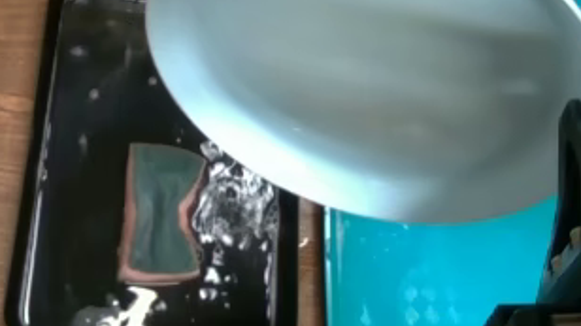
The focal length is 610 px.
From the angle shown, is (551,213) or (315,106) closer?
(315,106)

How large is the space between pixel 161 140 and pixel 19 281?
136mm

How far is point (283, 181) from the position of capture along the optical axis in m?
0.32

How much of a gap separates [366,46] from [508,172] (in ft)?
0.28

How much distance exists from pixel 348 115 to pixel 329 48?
4.4 centimetres

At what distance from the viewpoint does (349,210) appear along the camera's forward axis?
12.44 inches

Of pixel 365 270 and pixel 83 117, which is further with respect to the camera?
pixel 365 270

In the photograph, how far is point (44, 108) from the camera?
1.377 feet

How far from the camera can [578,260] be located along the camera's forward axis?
0.19m

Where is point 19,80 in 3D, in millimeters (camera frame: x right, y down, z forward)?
(-195, -60, 427)

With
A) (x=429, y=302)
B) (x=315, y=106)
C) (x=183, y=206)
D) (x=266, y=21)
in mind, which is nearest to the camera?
(x=266, y=21)

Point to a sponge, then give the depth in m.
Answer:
[159, 210], 0.428 m

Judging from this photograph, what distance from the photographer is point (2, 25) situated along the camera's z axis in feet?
1.42

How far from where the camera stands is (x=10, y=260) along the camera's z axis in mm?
393

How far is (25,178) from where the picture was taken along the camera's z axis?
1.334ft

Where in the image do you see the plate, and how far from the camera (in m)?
(376, 53), 0.254 m

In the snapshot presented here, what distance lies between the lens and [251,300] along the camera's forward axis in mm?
433

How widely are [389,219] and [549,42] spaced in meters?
0.12

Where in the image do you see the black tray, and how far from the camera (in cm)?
(76, 174), 41.7 cm

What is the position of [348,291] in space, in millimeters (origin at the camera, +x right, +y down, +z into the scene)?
(42, 95, 461)
